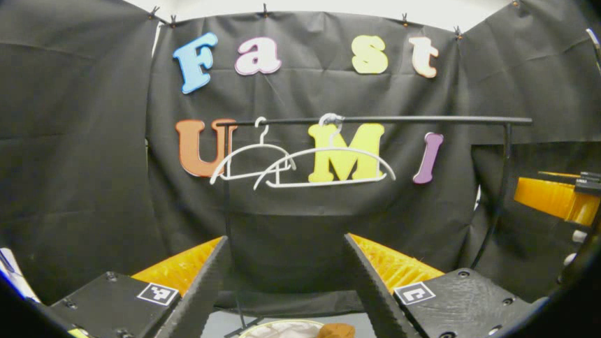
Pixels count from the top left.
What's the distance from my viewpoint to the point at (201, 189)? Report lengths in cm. The camera is 97.6 cm from the point at (201, 189).
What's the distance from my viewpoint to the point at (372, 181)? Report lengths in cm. The camera is 95.2 cm from the point at (372, 181).
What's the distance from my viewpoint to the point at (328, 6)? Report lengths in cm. The camera is 86.3 cm from the point at (328, 6).
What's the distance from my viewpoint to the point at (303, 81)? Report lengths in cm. The camera is 89.4 cm from the point at (303, 81).
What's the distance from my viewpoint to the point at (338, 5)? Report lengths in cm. The camera is 85.5 cm from the point at (338, 5).
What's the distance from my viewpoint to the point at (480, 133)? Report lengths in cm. The camera is 78.6 cm from the point at (480, 133).
